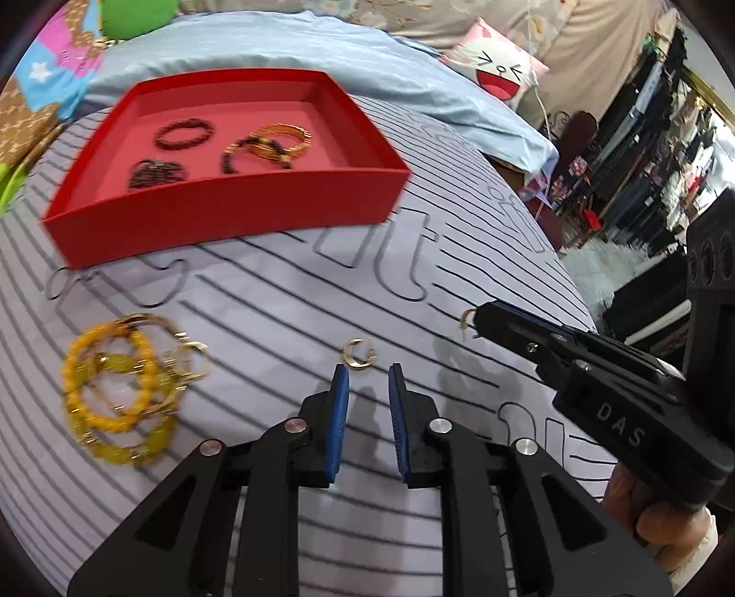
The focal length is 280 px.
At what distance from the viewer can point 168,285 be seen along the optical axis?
0.133 meters

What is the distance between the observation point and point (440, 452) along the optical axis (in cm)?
7.1

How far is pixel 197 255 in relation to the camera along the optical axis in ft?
0.486

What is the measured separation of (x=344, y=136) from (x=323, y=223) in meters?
0.122

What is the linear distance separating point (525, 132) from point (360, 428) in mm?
817

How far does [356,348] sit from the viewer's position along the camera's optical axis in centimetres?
15.5

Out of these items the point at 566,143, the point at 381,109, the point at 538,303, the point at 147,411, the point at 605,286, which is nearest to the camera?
the point at 147,411

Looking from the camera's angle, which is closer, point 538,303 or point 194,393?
point 194,393

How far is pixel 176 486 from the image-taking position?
0.047m

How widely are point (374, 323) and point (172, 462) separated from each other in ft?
0.448

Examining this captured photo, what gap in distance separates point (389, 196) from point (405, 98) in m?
0.419

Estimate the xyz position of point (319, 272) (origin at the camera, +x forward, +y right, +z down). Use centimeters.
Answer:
(17.1, -3.0, -1.6)

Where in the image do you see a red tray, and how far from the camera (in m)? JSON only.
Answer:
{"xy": [230, 216], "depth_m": 0.144}

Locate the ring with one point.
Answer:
(466, 318)

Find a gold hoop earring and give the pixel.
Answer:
(357, 354)

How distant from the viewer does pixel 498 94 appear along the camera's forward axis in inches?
32.11

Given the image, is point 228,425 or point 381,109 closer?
point 228,425

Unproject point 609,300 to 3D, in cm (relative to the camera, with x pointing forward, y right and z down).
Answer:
(202.6, 237.6, 2.1)

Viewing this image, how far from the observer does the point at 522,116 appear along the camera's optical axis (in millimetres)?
1003

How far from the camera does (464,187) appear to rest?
28.8 centimetres
